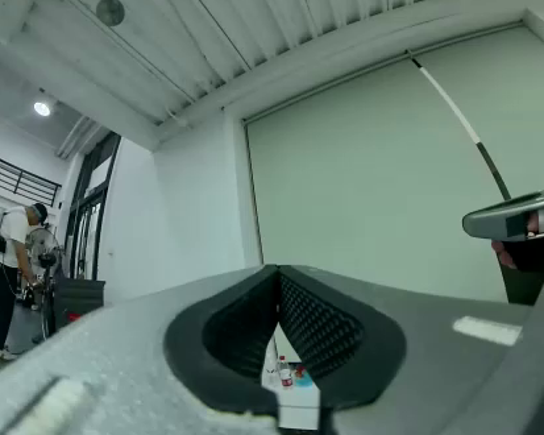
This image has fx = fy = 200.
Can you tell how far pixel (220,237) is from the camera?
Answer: 1.43 m.
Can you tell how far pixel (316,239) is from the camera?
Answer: 1.33 m.
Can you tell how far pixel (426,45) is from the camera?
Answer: 1.05 m.
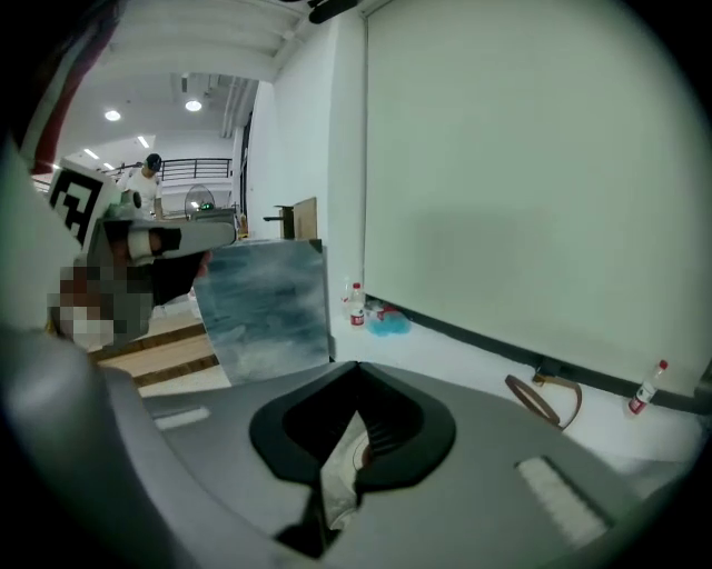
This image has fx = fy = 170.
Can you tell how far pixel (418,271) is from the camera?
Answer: 0.66 m.
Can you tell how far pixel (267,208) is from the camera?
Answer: 1.36 m.
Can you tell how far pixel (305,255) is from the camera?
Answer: 0.67 m.
